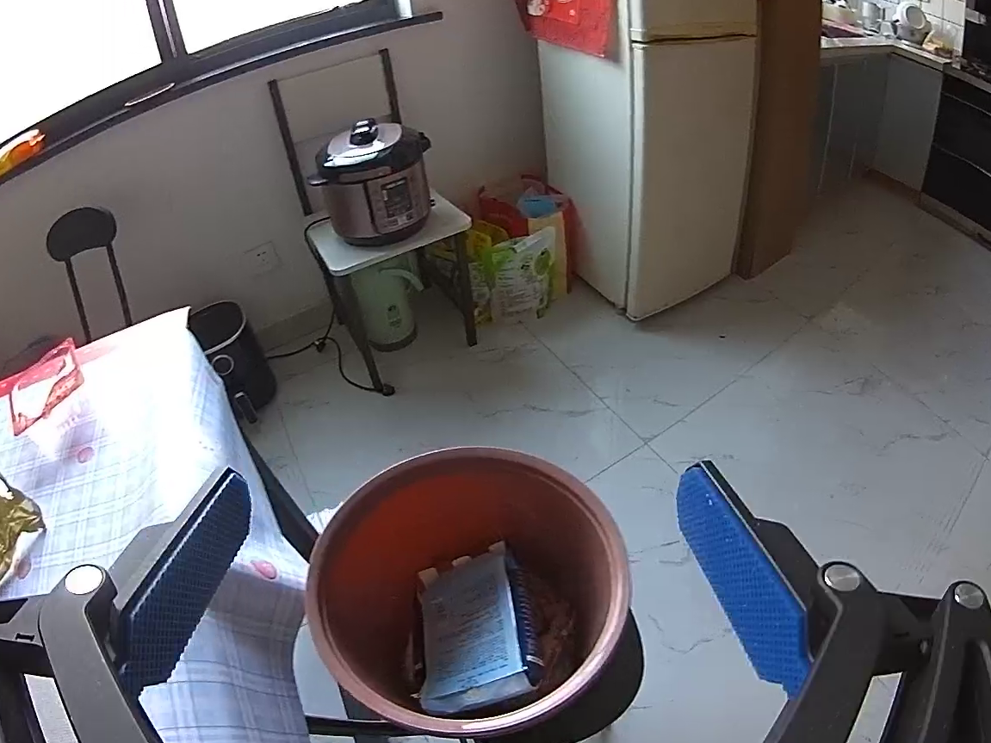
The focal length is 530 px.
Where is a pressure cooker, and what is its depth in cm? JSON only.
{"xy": [369, 172], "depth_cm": 119.6}
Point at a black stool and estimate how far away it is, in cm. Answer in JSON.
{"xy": [83, 231], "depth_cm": 108.5}
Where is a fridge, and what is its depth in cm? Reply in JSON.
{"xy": [647, 130], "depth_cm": 121.1}
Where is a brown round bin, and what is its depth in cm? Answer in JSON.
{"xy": [431, 510], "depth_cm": 48.7}
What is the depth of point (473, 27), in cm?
149.0
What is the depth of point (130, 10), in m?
1.115
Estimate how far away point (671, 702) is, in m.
0.760
